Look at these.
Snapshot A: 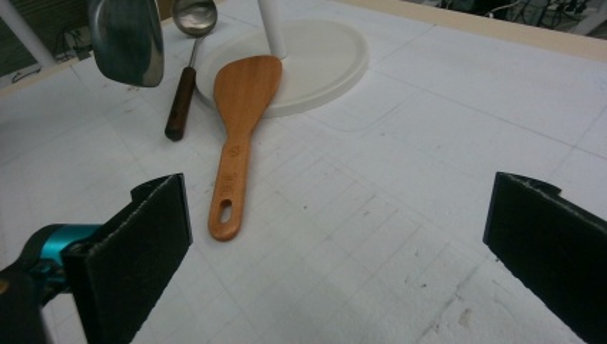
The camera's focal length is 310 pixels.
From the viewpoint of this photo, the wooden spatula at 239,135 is 27.4cm away.
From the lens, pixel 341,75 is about 32.7cm away.
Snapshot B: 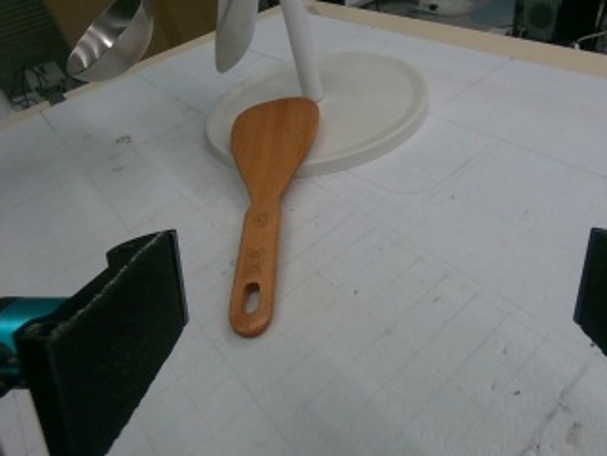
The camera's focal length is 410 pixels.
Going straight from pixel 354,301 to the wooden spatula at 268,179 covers 11.6cm.
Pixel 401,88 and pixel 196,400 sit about 30.3cm from each other.
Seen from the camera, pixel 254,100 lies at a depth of 41.4cm.
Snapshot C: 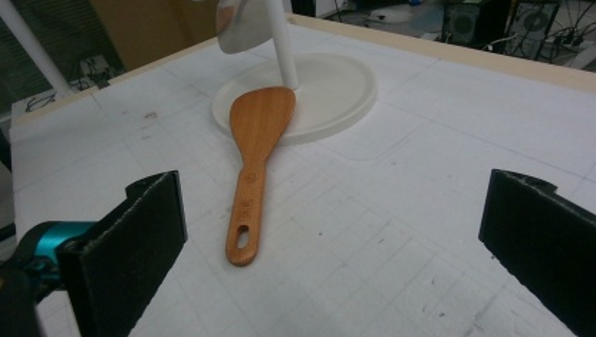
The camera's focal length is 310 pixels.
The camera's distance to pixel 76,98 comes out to 52.3cm.
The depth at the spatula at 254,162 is 28.7cm.
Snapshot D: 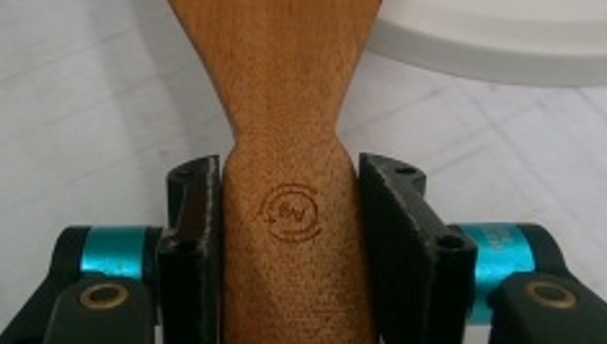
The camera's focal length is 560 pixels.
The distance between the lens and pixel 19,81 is 14.8cm.
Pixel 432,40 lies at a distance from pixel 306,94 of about 5.9cm.
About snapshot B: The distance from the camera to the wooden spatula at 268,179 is 29.8cm.
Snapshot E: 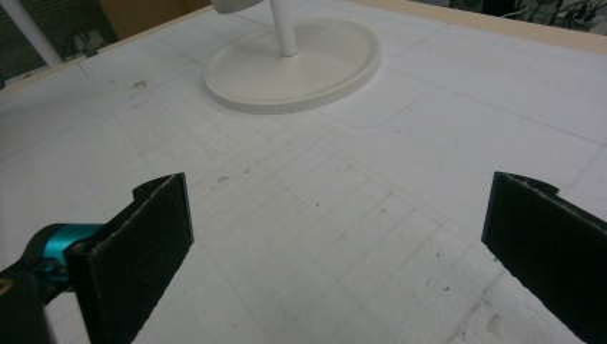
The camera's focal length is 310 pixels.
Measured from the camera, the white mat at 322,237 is 19.9cm away.
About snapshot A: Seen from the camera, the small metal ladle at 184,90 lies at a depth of 34.9cm.
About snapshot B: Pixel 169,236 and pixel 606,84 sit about 39.4cm from each other.
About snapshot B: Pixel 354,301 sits 22.7cm from the camera.
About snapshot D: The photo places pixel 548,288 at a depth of 7.0cm.
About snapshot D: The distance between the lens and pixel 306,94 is 10.5cm.
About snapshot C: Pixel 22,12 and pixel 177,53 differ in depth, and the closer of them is pixel 177,53.
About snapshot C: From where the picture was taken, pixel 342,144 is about 31.2cm away.
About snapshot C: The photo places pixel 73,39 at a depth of 214.5cm.
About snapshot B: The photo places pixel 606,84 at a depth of 32.9cm.
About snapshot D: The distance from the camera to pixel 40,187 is 13.3cm.
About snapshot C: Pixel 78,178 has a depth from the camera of 34.2cm.
